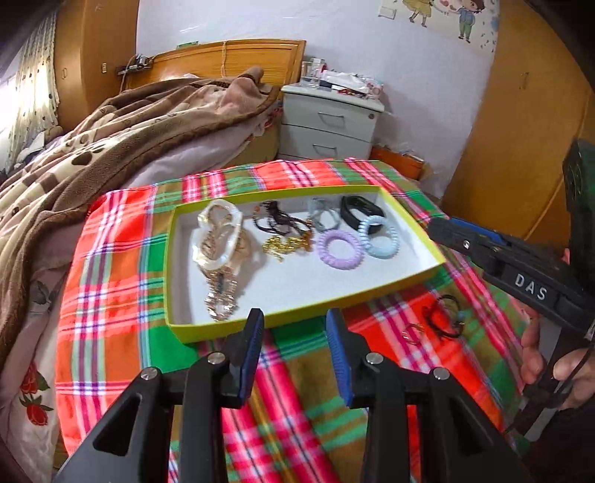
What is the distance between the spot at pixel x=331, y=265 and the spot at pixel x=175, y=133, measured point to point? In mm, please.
around 518mm
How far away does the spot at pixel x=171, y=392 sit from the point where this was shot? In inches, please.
around 2.4in
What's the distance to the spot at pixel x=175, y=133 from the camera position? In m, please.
around 0.462m
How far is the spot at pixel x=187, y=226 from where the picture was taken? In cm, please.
around 24.8cm
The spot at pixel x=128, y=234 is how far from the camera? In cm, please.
around 22.7cm
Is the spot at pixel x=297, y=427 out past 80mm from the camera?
yes
